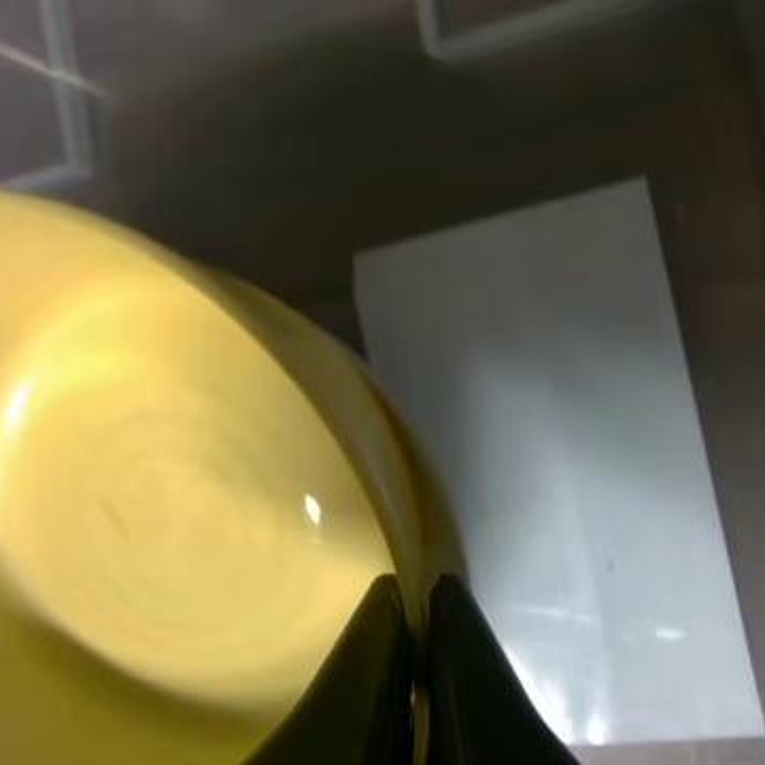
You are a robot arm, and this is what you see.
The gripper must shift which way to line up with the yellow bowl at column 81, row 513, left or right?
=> left
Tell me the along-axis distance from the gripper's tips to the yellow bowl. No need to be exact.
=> 5 centimetres
